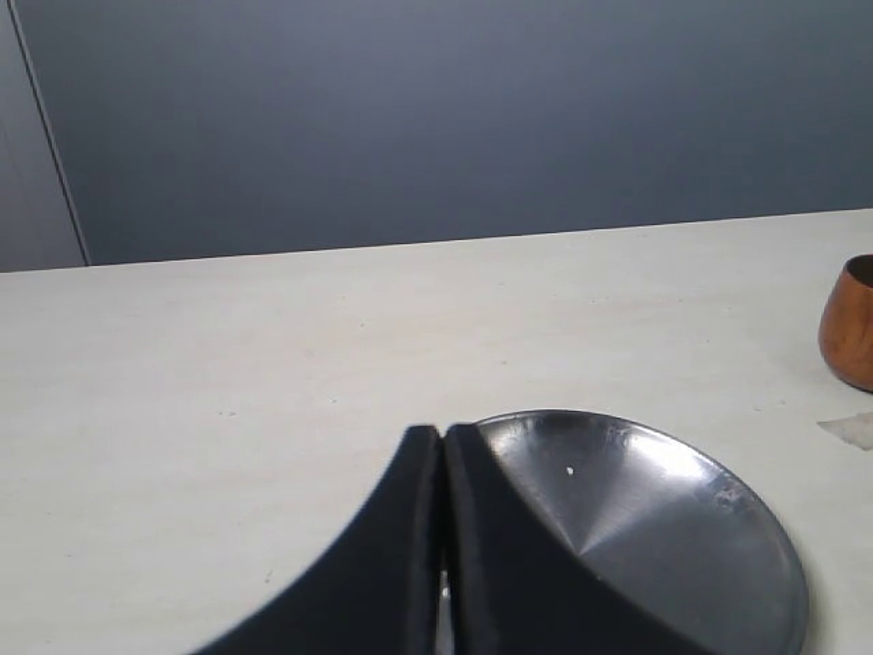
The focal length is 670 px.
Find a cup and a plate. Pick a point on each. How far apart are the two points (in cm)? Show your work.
Cup: pixel (849, 321), depth ≈ 45.0 cm
Plate: pixel (655, 534), depth ≈ 34.6 cm
Gap in the image plane ≈ 19.3 cm
Depth gap = 45.0 - 34.6 = 10.4 cm
Straight-line distance = √(gap in the image plane² + depth gap²) = √(19.3² + 10.4²) = 21.9 cm
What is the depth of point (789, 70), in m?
0.85
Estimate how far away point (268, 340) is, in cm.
54.5
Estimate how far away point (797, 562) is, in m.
0.32
